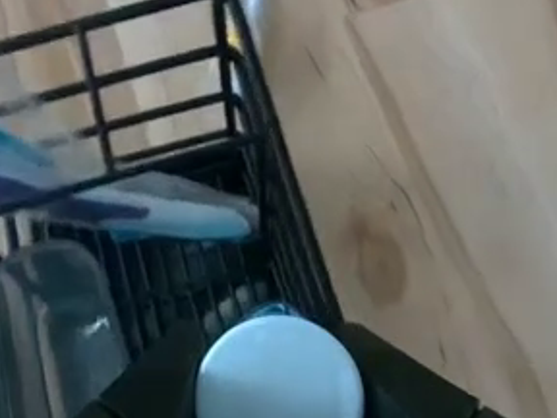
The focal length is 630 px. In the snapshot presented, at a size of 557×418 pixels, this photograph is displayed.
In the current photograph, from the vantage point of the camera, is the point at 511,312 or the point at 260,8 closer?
the point at 511,312

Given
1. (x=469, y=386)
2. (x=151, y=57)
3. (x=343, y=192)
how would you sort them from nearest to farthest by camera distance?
(x=469, y=386)
(x=343, y=192)
(x=151, y=57)

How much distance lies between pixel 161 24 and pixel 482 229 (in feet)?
0.495

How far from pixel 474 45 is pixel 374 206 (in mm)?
80

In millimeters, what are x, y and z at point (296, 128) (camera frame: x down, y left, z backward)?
(-30, -6, -245)

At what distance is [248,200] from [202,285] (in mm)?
32

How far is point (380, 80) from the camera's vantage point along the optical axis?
0.831 ft

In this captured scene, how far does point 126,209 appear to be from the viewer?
152 millimetres

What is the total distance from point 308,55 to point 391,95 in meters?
0.037

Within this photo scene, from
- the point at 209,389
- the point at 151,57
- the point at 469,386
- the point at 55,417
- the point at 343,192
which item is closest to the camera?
the point at 209,389

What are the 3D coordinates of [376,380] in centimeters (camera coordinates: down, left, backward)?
(2.2, -1.3, -8.2)

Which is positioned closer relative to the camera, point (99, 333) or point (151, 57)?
point (99, 333)

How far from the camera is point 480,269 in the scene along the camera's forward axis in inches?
8.84

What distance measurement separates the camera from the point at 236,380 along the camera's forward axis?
3.15 inches

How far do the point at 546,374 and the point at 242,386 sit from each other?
0.163 meters

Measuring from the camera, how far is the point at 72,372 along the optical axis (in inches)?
4.79

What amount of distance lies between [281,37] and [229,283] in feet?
0.362

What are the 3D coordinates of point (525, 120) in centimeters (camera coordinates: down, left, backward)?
(-3.2, -9.1, -24.7)

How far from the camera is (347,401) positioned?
0.265ft

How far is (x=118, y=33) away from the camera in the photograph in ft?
0.856

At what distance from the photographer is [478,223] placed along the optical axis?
23.1 centimetres

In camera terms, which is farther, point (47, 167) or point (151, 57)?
point (151, 57)

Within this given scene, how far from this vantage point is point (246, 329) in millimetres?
82
